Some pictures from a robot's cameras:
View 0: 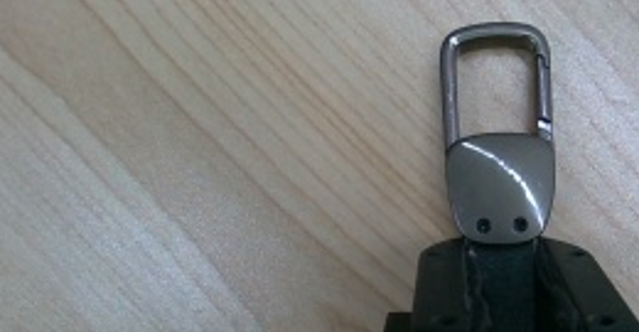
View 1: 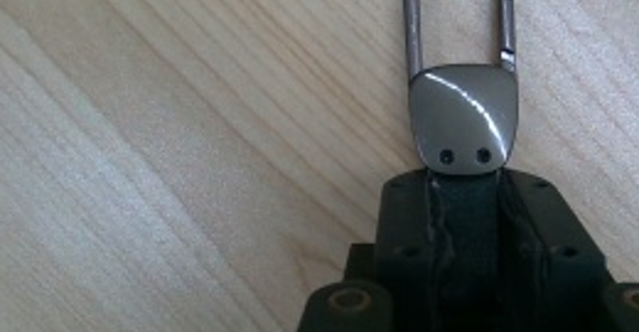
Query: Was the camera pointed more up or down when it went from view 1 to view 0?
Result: Up.
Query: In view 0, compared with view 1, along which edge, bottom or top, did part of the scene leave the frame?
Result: Bottom.
